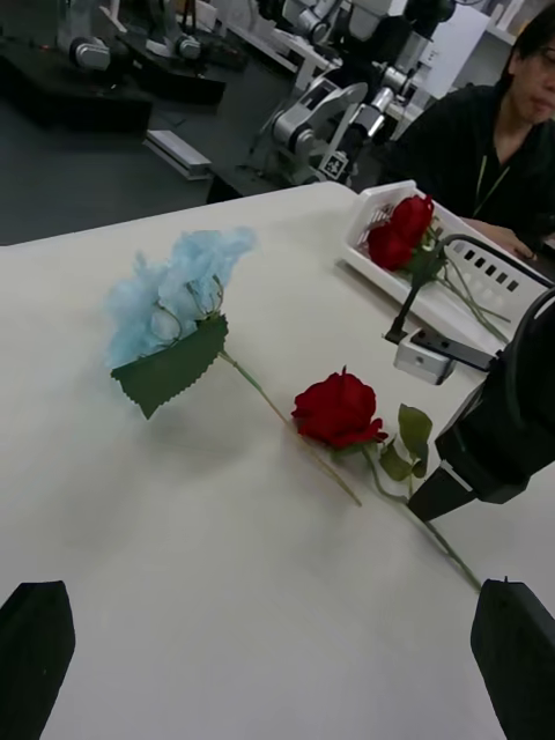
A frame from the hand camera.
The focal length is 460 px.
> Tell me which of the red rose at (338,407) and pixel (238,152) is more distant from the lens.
Probably pixel (238,152).
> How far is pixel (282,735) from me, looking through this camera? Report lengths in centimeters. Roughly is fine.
The depth is 27 cm.
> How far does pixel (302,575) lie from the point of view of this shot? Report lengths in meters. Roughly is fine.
0.35 m or so.
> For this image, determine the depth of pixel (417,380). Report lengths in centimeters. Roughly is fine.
That's 61 cm.
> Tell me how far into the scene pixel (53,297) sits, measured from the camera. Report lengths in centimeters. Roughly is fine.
I'd estimate 44 cm.
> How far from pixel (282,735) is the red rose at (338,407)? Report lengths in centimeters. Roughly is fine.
~24 cm
